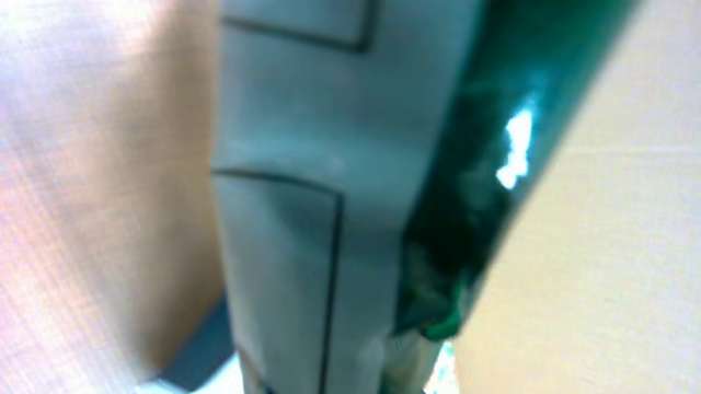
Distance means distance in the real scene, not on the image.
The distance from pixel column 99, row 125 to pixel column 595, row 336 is 325 mm.
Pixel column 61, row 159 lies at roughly 145 mm from the camera.
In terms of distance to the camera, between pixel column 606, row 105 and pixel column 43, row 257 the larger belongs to pixel column 606, row 105.
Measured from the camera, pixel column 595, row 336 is 247 mm away.
